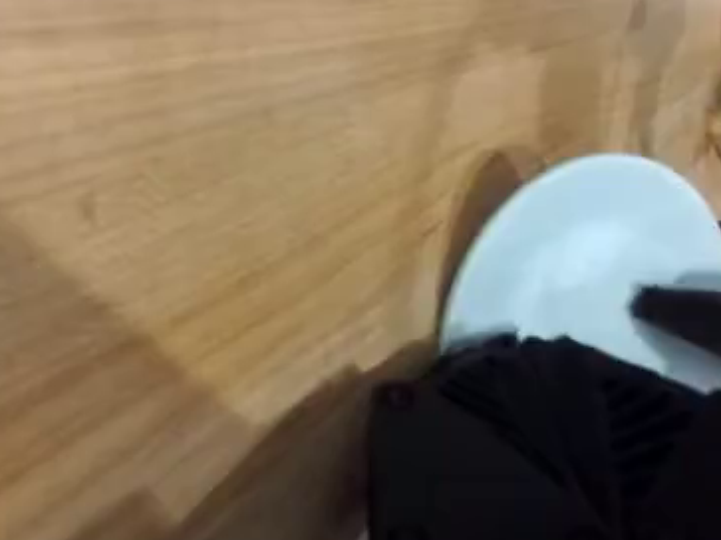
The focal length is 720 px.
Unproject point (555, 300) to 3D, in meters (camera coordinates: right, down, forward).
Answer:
(0.055, 0.009, 0.206)

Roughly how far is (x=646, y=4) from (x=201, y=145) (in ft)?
0.94

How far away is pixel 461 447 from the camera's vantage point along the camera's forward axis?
14.3 cm

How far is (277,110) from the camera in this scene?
13.8 cm

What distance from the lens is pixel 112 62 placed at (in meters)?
0.11

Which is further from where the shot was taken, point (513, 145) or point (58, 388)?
point (513, 145)

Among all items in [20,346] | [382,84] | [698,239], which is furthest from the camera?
[698,239]

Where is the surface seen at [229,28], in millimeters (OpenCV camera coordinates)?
(-23, -42, 127)

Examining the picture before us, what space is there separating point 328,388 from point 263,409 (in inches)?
0.81

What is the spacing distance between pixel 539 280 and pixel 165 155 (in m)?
0.12

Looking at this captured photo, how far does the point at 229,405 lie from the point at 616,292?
130mm

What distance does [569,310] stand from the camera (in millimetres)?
208

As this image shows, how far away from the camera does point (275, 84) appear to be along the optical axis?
13.7 cm

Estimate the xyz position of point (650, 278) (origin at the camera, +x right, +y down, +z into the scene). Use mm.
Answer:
(86, 3, 215)

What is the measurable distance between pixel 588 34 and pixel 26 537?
0.26m

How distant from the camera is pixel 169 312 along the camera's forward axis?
11.9cm

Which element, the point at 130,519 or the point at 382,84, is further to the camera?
the point at 382,84

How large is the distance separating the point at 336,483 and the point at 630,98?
24.5 centimetres

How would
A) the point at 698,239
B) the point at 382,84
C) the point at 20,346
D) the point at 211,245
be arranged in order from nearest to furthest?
the point at 20,346 → the point at 211,245 → the point at 382,84 → the point at 698,239

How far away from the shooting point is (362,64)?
0.16 metres

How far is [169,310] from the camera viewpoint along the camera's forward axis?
119mm

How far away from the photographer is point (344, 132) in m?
0.16

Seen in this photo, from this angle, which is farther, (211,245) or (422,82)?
(422,82)
